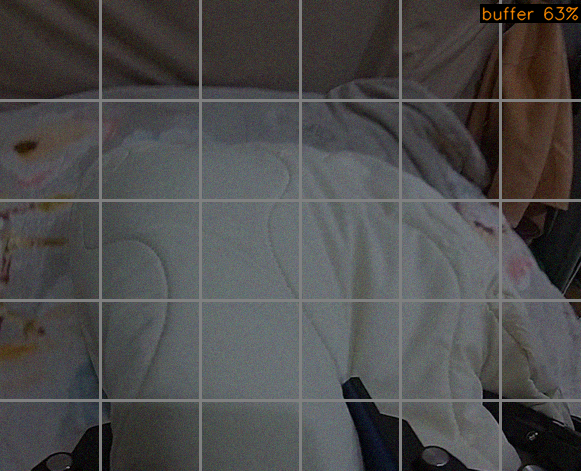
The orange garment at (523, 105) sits 60.6 centimeters from the camera.
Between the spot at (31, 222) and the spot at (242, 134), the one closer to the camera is the spot at (31, 222).
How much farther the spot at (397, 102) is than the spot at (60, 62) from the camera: 19.3 centimeters.
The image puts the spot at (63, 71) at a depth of 45.9 centimeters.
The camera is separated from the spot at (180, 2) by 46.2 centimeters.
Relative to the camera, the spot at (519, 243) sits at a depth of 55.5 centimeters.
